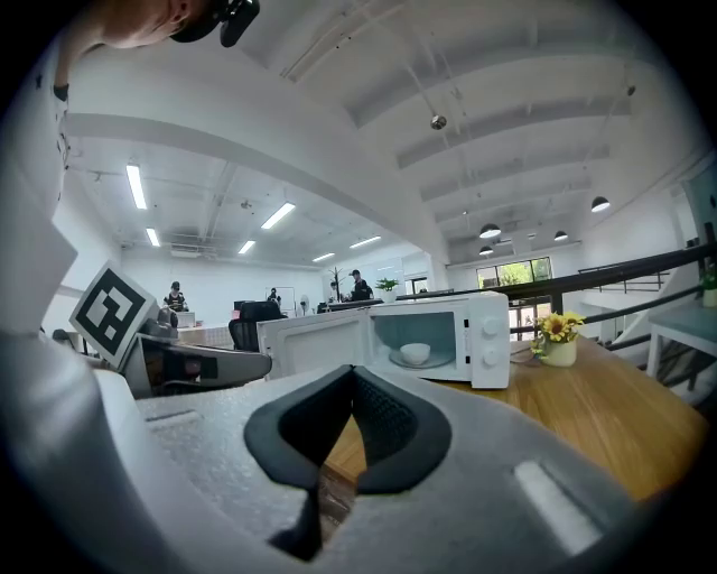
### Pixel <400, 174> is how far from pixel <329, 256>, in feet?
13.6 feet

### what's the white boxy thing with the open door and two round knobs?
a microwave

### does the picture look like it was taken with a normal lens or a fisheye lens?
fisheye, with dark corners

### Which is at a greater distance from the camera, the bowl at <413, 353> or pixel <385, 248>?
Pixel <385, 248>

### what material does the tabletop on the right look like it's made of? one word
wood

